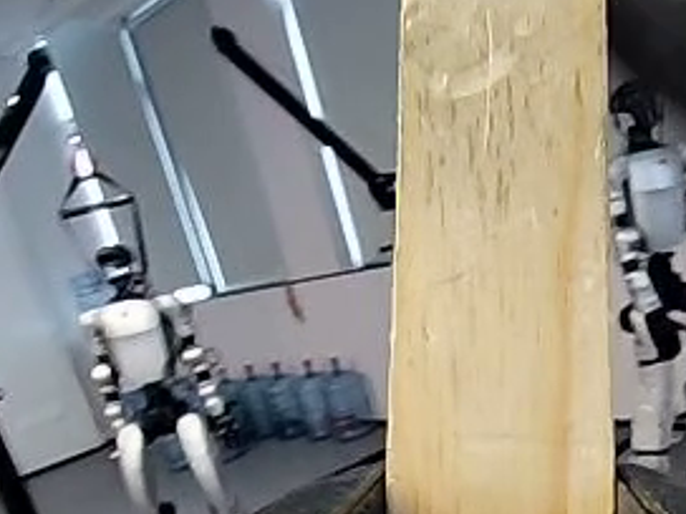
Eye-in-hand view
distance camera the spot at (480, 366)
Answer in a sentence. The camera is 97 mm from the spot at (480, 366).
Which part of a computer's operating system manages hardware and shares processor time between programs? The kernel does that job.
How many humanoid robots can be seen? Two humanoid robots can be seen.
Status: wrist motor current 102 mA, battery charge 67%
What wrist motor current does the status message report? The reported wrist motor current is 102 mA.
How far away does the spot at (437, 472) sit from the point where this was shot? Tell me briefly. Close to 92 mm.
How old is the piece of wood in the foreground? The photo can't tell us the age of the wood.
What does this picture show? A pale wooden plank stands close to the camera in a tilted view of a room, with white and black humanoid machines and large clear bottles along the wall behind it.
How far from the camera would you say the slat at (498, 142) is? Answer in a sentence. The slat at (498, 142) sits about 110 mm away.
